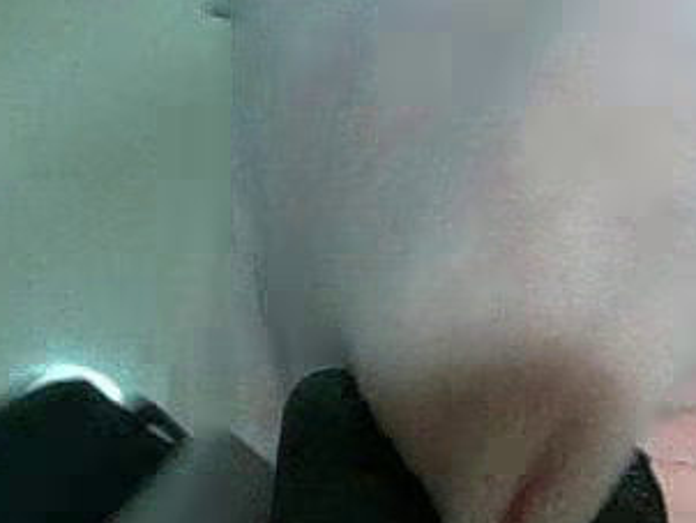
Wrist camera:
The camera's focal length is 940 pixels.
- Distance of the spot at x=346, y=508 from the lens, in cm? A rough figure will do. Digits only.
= 6
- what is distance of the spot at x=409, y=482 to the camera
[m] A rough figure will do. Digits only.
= 0.06
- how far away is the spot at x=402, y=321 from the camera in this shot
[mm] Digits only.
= 69
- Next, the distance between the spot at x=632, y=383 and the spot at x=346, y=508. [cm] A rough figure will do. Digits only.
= 2
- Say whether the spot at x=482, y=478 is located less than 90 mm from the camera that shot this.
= Yes
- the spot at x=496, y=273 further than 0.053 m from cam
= Yes
